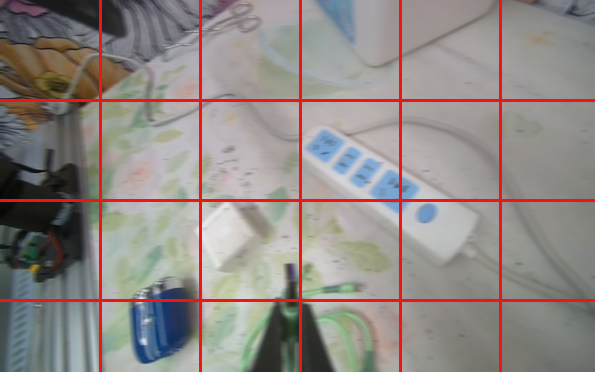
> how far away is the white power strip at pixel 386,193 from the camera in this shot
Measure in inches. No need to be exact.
8 inches
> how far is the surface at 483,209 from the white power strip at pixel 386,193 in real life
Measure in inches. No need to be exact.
4 inches
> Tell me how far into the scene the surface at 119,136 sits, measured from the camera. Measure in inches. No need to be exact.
16 inches
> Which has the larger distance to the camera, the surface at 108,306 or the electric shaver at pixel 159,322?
the surface at 108,306
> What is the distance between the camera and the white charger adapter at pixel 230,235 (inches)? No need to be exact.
9 inches
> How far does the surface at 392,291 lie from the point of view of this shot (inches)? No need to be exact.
8 inches
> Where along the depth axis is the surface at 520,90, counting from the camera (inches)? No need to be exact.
10 inches
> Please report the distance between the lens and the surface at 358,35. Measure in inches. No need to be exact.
12 inches
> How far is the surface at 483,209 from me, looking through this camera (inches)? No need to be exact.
8 inches
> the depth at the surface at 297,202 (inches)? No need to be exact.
10 inches
